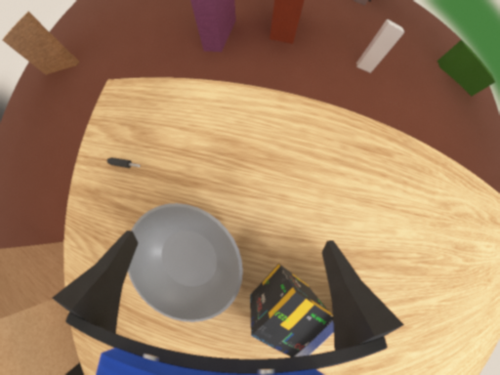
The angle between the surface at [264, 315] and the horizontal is 89 degrees.
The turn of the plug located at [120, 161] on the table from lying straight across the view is 10 degrees.
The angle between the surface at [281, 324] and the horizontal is 0 degrees.
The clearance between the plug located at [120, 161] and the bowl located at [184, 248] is 7.2 centimeters.
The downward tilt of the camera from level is 83 degrees.
